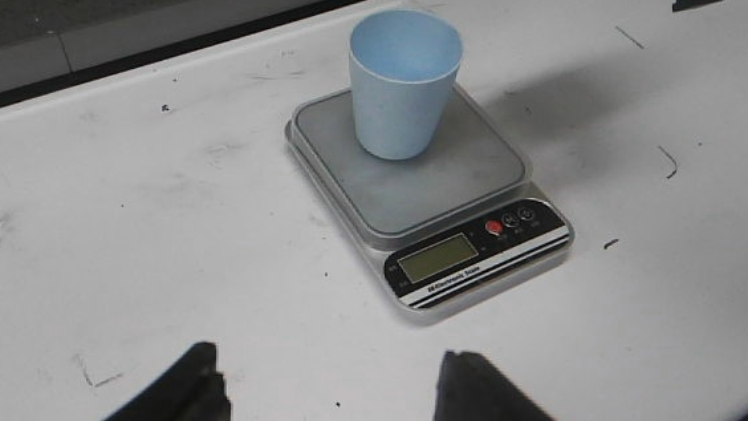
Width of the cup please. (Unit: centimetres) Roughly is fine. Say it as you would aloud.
seven centimetres
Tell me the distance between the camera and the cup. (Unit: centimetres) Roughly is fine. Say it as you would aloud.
forty-six centimetres
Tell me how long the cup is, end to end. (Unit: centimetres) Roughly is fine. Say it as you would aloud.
ten centimetres
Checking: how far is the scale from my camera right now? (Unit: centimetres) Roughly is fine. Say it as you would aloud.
forty-six centimetres
